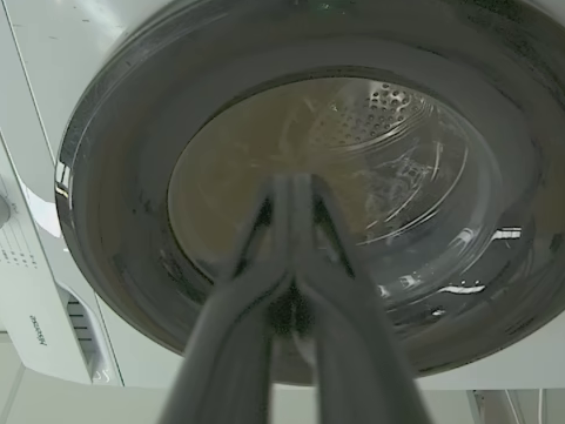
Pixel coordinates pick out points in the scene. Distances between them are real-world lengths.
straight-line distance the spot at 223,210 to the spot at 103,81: 20.2 centimeters
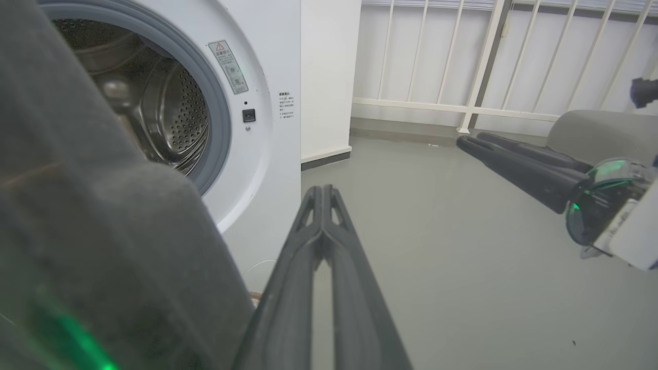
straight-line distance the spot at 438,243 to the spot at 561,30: 151.4 centimeters
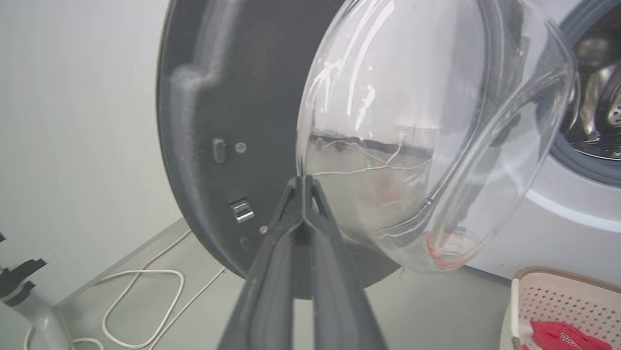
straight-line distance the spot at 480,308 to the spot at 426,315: 12.0 centimeters
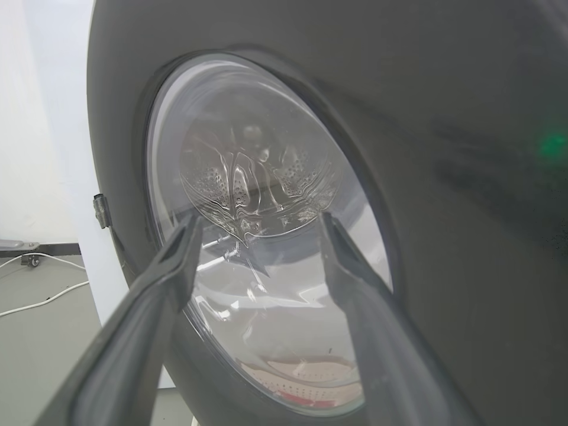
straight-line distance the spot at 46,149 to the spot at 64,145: 69.2 centimeters
